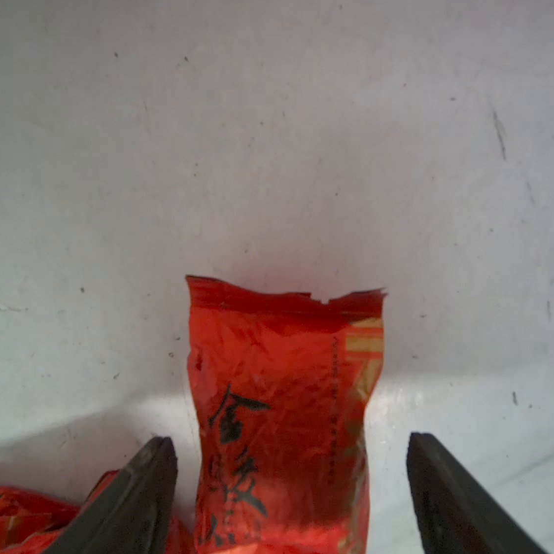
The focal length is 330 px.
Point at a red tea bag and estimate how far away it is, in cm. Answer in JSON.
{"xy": [287, 356], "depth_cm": 8.3}
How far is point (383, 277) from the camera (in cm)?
10.6
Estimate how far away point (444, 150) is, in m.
0.098
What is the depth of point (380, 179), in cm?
9.9
